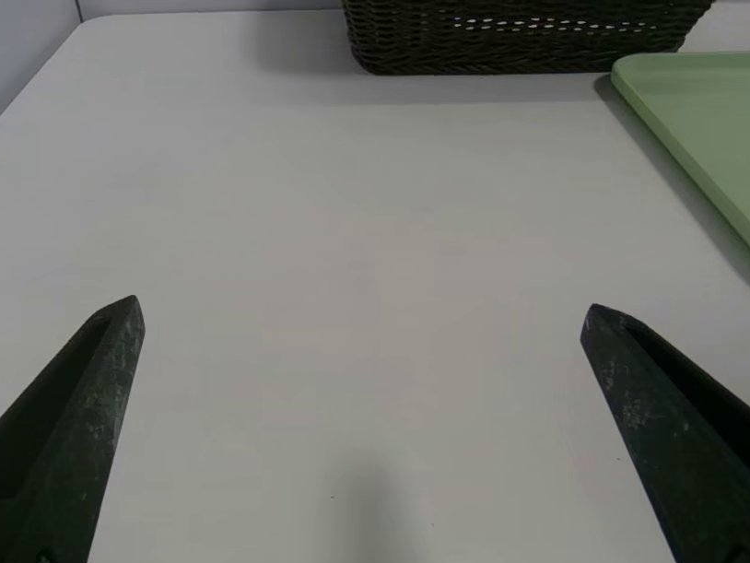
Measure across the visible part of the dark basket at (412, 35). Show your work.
True span: about 23.2 cm
Edges: (349, 37), (684, 37)
Span in the image = 684 - 349 = 335 px
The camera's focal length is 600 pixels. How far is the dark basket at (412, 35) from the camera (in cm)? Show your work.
Distance from the camera = focal length * true span / span in the image = 600 * 23.2 / 335 = 41.6 cm
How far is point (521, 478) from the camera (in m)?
0.200
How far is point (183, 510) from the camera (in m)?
0.195
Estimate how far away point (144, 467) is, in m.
0.208
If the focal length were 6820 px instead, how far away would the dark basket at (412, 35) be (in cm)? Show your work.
Distance from the camera = focal length * true span / span in the image = 6820 * 23.2 / 335 = 472.3 cm
